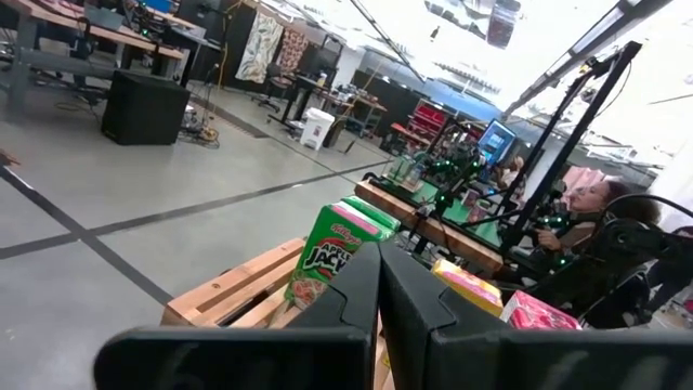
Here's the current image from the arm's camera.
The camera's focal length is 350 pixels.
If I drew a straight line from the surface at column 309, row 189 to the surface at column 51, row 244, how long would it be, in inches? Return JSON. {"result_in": 95.8}
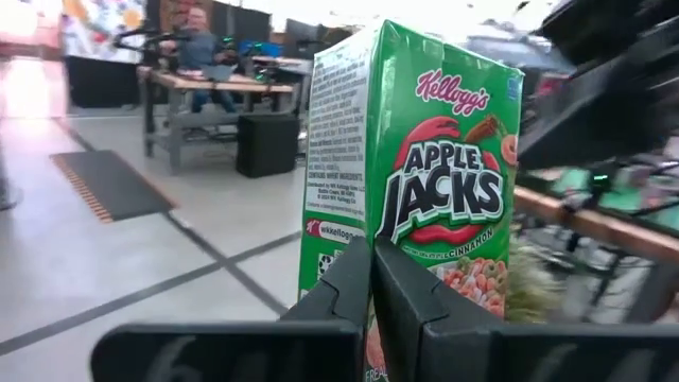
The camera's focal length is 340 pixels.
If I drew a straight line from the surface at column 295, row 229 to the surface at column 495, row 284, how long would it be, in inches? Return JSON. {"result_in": 96.2}
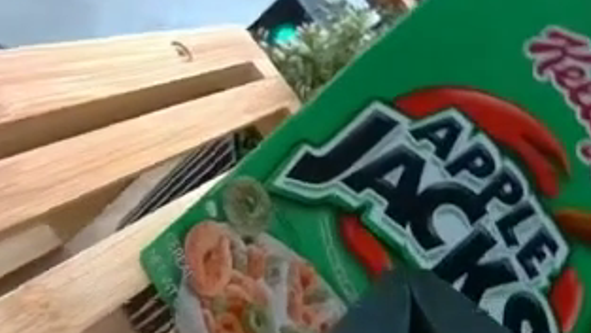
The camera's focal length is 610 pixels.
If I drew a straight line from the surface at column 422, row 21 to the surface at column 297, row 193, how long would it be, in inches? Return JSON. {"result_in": 1.7}
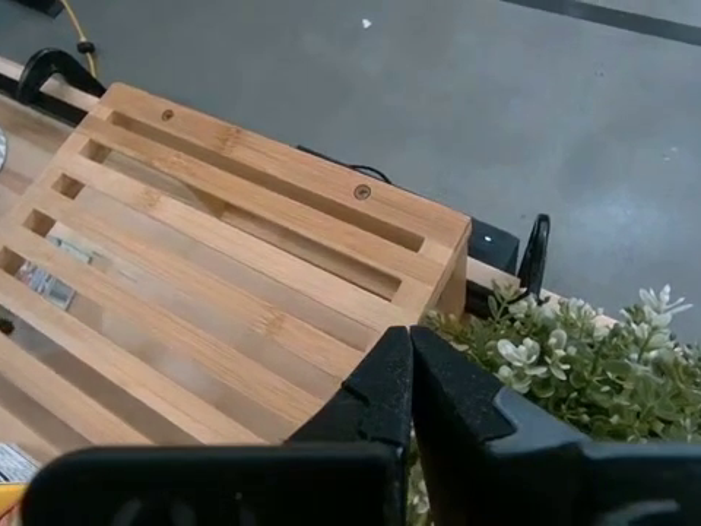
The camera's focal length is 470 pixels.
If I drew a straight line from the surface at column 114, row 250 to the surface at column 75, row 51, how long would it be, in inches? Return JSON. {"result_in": 85.1}
